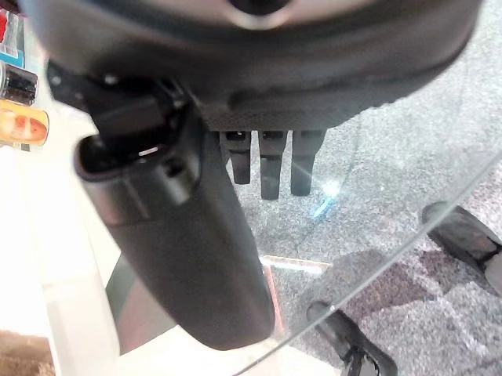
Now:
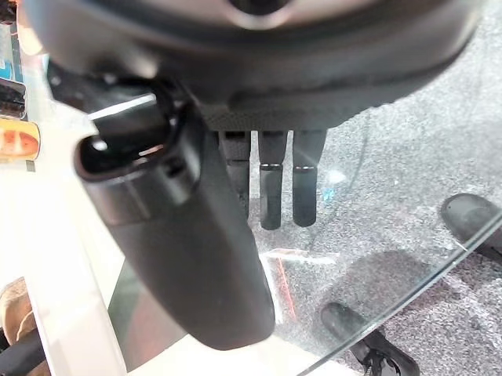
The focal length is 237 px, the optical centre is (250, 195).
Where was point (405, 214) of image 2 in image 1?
[389, 218]
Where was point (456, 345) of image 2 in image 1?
[432, 345]
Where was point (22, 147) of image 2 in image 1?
[31, 132]
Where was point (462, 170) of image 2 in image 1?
[442, 179]
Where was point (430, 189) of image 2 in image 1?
[412, 196]
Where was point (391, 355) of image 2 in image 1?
[372, 353]
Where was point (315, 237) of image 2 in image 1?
[305, 238]
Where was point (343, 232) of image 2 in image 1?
[331, 233]
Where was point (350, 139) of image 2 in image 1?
[341, 147]
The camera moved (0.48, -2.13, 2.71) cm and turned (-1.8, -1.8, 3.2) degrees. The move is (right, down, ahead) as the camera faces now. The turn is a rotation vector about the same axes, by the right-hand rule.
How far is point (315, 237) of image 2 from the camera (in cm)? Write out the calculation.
Match in image 1: (305, 238)
Lens distortion: small
Without the rotation = (305, 238) rotated by (1.8, 1.8, -3.2) degrees = (315, 227)
Shift in y = 227 − 237 = -10 px
Pixels from centre = 227 − 195 = 32 px
Depth = (focal length × move down − pixels from centre × move ahead) ÷ shift = (237 × (-2.13) − 32 × 2.71) ÷ (-10) = (-504.81 − 86.72) ÷ (-10) = -591.53 ÷ (-10) = 59.2 cm
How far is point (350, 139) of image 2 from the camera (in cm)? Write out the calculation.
Match in image 1: (341, 147)
Lens distortion: small
Without the rotation = (341, 147) rotated by (1.8, 1.8, -3.2) degrees = (347, 133)
Shift in y = 133 − 139 = -6 px, too small to triangulate
Depth ≈ 57.1 cm
